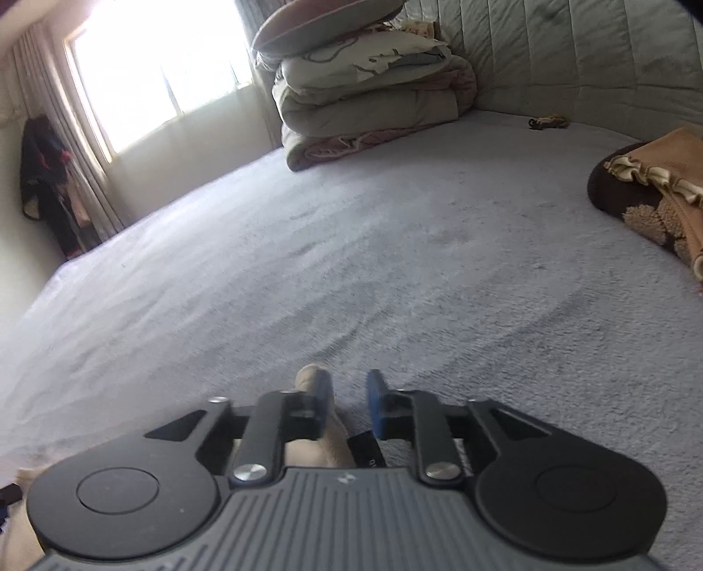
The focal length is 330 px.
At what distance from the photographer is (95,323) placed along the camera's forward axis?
17.60 inches

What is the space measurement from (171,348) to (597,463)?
33.6 cm

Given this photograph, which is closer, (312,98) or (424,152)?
(424,152)

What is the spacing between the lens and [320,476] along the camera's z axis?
0.06 m

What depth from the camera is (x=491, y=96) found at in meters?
0.67

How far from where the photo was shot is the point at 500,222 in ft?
0.89

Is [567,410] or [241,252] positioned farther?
[241,252]

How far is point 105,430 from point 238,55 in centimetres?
264.0

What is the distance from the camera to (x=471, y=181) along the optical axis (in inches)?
14.37

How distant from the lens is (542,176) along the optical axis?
317mm

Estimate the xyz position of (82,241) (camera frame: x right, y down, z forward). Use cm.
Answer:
(-203.3, -42.9, 186.4)

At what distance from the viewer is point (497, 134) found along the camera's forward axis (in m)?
0.50

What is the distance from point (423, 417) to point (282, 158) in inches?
43.81

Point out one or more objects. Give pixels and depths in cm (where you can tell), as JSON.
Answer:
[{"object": "bed cover", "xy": [396, 264], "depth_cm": 27.6}, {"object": "beige garment", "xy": [308, 378]}, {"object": "quilted headboard", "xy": [549, 57], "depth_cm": 43.1}]

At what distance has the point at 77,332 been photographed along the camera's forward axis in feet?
1.46

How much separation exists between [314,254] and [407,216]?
109 mm

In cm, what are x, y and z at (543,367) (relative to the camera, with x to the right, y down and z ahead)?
(10.4, 3.7, 14.8)

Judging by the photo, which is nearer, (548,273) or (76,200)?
(548,273)
